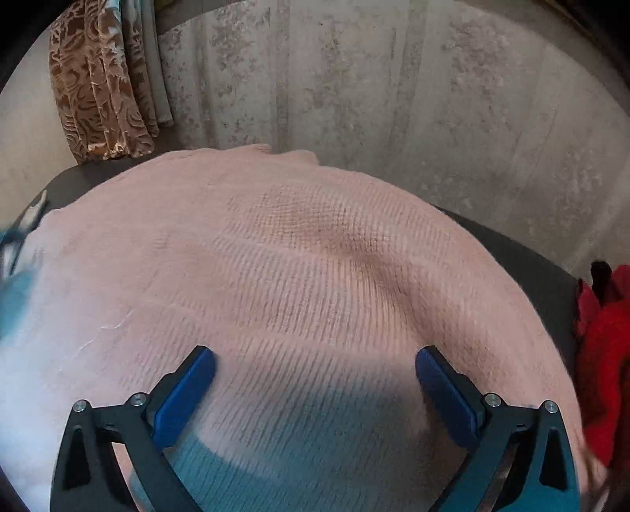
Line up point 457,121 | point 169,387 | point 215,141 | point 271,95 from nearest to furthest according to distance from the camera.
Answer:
point 169,387 → point 457,121 → point 271,95 → point 215,141

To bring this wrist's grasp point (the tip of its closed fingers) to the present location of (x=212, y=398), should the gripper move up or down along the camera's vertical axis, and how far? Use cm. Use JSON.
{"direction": "down", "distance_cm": 2.4}

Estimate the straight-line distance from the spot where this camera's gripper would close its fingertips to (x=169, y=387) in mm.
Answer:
80

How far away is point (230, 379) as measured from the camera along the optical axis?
0.101 metres

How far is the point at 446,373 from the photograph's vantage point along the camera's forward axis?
81 mm

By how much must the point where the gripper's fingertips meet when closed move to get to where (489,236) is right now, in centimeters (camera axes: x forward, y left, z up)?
(7.5, -18.5, 7.1)

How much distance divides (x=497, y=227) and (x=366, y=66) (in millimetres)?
310

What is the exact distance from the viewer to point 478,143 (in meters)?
0.234

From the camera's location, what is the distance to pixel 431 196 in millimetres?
330

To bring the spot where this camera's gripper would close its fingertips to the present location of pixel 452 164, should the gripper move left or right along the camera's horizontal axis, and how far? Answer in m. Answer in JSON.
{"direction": "right", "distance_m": 0.195}

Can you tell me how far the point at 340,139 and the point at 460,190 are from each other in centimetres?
19.6

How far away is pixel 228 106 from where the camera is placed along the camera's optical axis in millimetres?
325

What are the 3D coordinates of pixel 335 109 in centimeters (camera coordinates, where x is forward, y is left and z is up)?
(28.7, -3.2, 22.5)

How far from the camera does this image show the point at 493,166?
0.243 m

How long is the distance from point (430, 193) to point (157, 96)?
50.1cm

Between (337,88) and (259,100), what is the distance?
0.127 meters

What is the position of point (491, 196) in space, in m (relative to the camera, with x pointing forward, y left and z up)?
(0.276, -0.267, 0.109)

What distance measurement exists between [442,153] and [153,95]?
48.4 centimetres

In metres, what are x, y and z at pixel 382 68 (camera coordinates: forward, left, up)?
(0.217, -0.088, 0.254)

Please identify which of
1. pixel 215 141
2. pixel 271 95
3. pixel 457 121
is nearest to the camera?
pixel 457 121

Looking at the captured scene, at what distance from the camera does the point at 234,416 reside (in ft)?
0.293

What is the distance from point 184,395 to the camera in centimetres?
7.6

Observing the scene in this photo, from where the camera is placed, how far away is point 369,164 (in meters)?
0.335

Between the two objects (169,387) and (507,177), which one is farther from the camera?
(507,177)

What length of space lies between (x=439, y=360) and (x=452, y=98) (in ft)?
1.001

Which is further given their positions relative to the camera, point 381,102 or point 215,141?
point 215,141

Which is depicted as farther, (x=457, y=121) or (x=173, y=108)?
(x=173, y=108)
